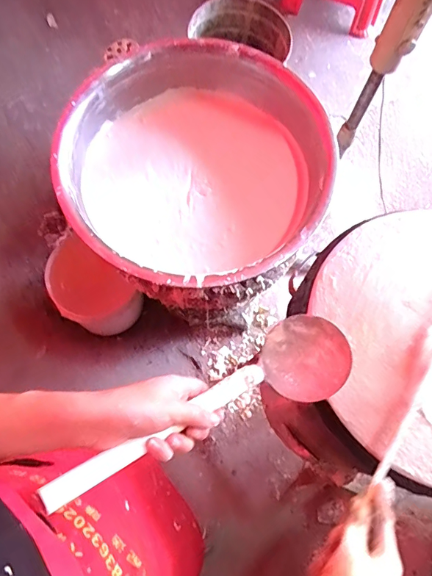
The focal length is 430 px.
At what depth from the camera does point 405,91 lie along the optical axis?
1.86m

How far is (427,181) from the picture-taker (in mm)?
1702

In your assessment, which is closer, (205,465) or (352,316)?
(352,316)

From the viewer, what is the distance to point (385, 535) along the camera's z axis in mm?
437

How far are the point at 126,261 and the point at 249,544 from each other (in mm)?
985

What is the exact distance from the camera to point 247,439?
1.33 m

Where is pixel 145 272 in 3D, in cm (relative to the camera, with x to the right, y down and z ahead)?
(-12.1, -2.6, 74.1)

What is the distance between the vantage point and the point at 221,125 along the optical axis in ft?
3.23

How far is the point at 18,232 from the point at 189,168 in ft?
3.17

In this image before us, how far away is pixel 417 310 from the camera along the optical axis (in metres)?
0.57

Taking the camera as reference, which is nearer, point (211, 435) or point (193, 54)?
point (193, 54)

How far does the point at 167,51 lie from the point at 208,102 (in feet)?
0.45

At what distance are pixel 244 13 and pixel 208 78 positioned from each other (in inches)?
23.06

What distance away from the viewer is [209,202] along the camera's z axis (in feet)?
2.88

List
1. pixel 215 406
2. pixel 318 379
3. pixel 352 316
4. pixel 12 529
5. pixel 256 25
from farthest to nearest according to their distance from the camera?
pixel 256 25 > pixel 352 316 > pixel 318 379 > pixel 215 406 > pixel 12 529

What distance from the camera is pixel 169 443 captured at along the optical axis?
37.4 centimetres

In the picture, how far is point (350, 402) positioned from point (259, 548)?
3.113 ft

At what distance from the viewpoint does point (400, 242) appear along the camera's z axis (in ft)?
2.04

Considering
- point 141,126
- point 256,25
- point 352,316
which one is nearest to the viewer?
point 352,316

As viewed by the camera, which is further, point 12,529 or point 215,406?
point 215,406

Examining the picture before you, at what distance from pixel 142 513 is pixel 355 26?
2.20 meters

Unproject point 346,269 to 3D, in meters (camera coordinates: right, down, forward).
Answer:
(0.183, -0.026, 0.603)

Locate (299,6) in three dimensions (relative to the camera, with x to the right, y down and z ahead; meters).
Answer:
(0.384, -1.294, 1.981)
